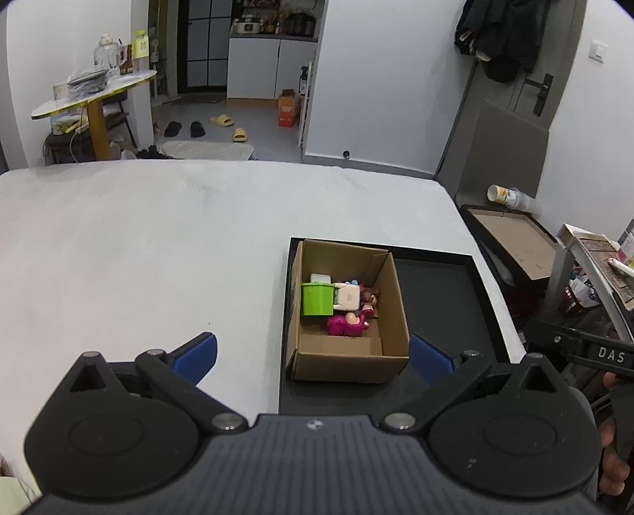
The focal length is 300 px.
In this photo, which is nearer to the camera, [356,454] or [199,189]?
[356,454]

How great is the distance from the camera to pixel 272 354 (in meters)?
0.431

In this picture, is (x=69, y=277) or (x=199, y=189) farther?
(x=199, y=189)

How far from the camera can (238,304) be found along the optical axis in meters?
0.487

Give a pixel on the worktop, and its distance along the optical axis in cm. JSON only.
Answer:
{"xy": [139, 246], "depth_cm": 54.9}

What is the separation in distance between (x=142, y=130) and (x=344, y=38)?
1.371 metres

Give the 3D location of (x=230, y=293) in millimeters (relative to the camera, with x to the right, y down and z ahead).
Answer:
(-142, 49, 501)

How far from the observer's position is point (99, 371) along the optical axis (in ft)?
0.227

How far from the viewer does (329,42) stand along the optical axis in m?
1.245

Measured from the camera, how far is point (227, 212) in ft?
2.157

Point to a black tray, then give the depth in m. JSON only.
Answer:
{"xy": [444, 301], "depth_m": 0.544}

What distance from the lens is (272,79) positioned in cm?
235.0

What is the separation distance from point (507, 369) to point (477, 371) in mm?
13

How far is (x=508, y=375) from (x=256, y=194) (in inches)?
27.91

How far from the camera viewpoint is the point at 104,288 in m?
0.459

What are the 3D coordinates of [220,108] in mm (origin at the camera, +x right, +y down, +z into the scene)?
(-863, -1464, 2402)

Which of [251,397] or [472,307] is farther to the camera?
[472,307]

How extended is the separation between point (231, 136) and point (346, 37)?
1.107 metres

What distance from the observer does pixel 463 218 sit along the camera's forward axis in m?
0.817
